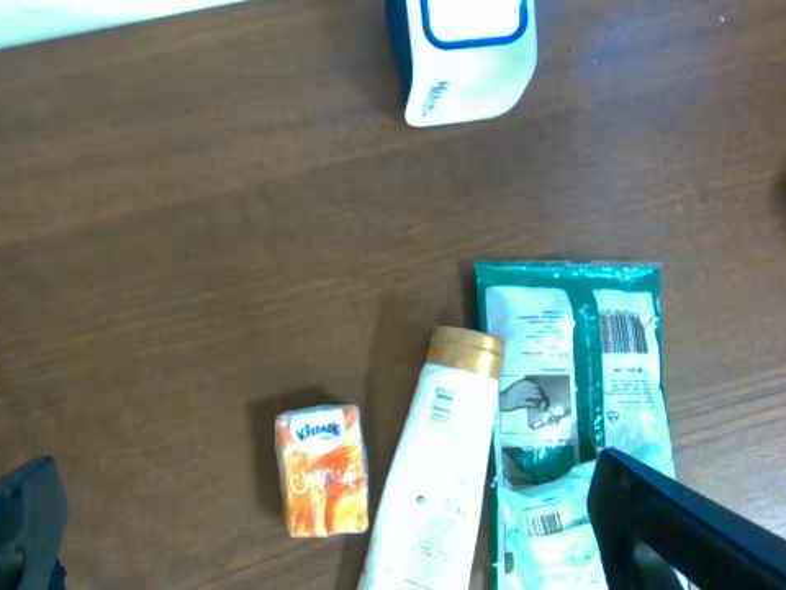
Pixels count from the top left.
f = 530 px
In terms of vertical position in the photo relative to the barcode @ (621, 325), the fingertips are further down.
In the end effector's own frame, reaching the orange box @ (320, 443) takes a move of 7 millimetres to the left, 159 millimetres down and 191 millimetres forward.
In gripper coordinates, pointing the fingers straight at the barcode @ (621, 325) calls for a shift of 207 millimetres to the right and 112 millimetres down.
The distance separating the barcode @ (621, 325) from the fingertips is 350 millimetres.
